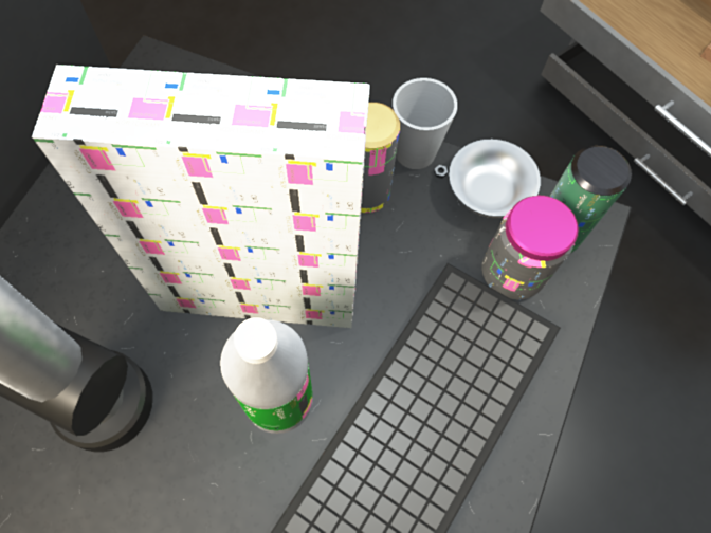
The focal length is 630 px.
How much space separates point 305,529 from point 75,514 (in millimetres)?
217

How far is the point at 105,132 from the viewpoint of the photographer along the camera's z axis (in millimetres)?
377

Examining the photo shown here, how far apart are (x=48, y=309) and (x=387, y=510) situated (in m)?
0.407

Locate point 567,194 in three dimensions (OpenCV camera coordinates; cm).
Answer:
(19.7, -6.8, 60.8)

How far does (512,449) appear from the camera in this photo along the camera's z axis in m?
0.616

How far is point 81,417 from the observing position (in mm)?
494

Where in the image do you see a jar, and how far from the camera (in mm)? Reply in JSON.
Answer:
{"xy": [529, 246], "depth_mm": 581}

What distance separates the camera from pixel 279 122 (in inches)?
15.09

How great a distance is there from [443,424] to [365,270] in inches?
7.15

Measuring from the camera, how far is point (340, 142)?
0.378 m

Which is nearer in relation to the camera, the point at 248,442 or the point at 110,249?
the point at 248,442

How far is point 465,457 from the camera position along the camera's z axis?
0.595 meters

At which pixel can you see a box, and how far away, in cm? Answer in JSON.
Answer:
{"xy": [218, 185], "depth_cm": 41.3}

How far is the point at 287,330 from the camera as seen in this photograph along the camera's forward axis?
503 mm

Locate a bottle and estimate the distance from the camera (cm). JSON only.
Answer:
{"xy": [269, 374], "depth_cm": 47.1}

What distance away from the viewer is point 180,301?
630 millimetres

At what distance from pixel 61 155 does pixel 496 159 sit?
490 mm

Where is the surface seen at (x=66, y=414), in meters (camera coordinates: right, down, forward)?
(-0.225, 0.115, 0.479)

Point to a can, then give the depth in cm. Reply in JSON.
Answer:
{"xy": [591, 186], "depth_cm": 58.1}

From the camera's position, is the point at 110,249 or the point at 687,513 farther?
the point at 687,513
